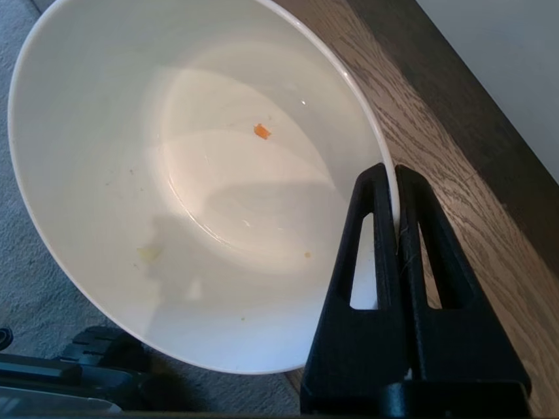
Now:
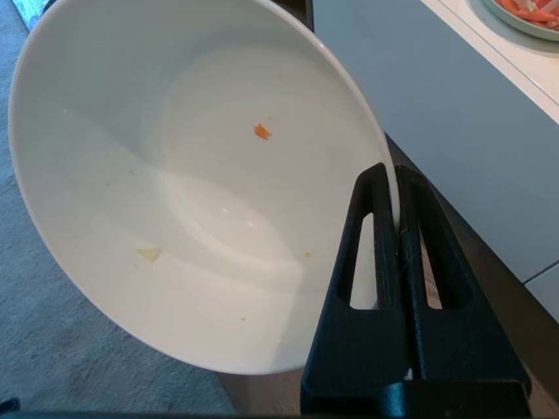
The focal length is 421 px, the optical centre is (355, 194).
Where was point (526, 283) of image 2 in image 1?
out of view
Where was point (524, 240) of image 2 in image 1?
out of view
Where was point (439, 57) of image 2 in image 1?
out of view
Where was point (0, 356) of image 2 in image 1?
out of view
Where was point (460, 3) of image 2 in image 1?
out of view
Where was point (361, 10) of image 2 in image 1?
out of view
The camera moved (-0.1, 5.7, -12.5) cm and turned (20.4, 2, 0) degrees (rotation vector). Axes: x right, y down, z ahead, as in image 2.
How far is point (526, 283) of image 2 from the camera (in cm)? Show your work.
Match in image 1: out of view, so can't triangulate
Depth by eye ≈ 64.1 cm
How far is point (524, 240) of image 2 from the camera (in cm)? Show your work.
Match in image 1: out of view, so can't triangulate
Depth by eye ≈ 58.8 cm
